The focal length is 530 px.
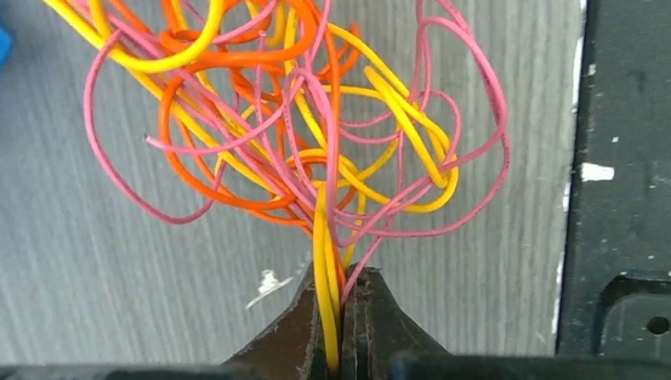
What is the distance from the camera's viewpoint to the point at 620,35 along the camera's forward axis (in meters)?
0.135

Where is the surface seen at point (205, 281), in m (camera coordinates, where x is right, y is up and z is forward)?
(-0.049, -0.034, 0.199)

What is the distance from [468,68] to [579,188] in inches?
1.88

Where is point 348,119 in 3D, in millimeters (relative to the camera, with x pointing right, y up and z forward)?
(4, 21, 160)

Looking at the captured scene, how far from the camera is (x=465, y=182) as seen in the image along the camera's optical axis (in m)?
0.160

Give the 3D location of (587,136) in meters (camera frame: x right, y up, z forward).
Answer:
(0.071, 0.015, 0.145)

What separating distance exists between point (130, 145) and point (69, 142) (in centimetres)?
2.5

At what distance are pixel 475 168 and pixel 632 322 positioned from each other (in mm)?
66

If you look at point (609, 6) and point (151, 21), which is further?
point (151, 21)

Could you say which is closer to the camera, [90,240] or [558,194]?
[558,194]

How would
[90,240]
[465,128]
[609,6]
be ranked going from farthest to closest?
[90,240] → [465,128] → [609,6]

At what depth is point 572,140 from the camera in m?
0.147

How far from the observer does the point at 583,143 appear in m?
0.146

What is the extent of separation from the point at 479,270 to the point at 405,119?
63mm

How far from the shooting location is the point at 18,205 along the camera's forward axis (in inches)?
8.28

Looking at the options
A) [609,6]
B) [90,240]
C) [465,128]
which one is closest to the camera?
[609,6]

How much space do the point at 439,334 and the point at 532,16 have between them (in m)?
0.106

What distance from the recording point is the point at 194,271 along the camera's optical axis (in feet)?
0.652

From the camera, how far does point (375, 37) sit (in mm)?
152

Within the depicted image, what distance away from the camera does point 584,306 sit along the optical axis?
0.162 meters

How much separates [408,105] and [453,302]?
0.241 feet

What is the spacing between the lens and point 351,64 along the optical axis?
0.478 feet
